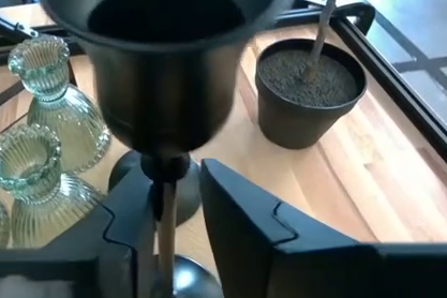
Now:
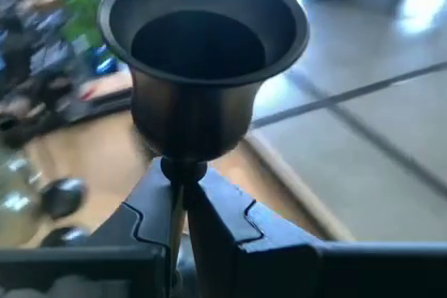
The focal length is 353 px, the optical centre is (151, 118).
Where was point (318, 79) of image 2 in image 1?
[418, 37]
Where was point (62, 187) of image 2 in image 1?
hidden
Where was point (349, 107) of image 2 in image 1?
out of view
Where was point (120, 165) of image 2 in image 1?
hidden
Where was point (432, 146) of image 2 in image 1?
out of view
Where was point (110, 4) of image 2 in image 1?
moved
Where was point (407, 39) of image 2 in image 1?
out of view
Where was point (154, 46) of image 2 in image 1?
moved
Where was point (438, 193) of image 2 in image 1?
out of view
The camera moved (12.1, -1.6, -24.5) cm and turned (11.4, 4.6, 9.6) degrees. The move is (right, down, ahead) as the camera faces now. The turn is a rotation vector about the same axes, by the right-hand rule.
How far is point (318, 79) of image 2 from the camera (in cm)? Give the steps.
In image 1: (418, 37)
Lens distortion: small
Corrected for the turn = (418, 37) rotated by (-11.4, -4.6, -9.6) degrees = (358, 74)
Shift in x = 358 - 318 = 40 px
Pixels from centre = 358 - 151 = 207 px
Depth = (focal length · move right - pixels from centre · move ahead) / shift = (353 · 12.1 - 207 · (-24.5)) / 40 = (4271.3 - (-5071.5)) / 40 = 9342.8 / 40 = 233.6 cm
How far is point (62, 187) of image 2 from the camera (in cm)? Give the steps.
In image 1: hidden, so can't triangulate
Depth ≈ 47.8 cm
